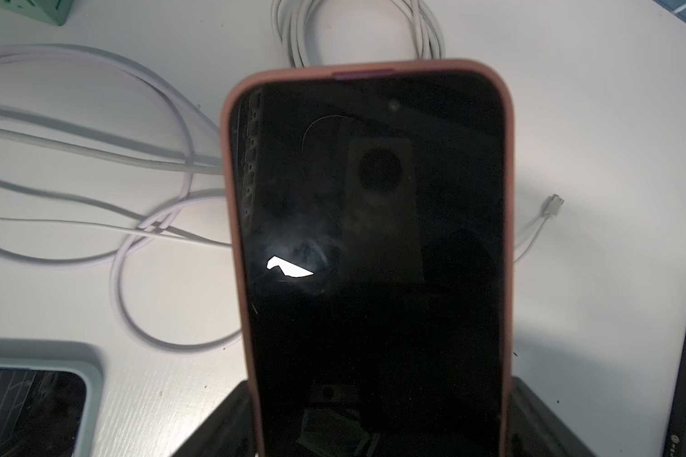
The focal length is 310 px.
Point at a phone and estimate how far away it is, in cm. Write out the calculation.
Location: (375, 371)
Endpoints: (234, 261), (512, 261)
Apparent span = 512 − 234 = 278 px
Real span ≈ 6.8 cm
Depth = focal length × real span / apparent span = 310 × 6.8 / 278 = 7.6 cm
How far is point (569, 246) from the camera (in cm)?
27.6
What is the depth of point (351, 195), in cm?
7.3
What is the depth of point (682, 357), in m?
0.301
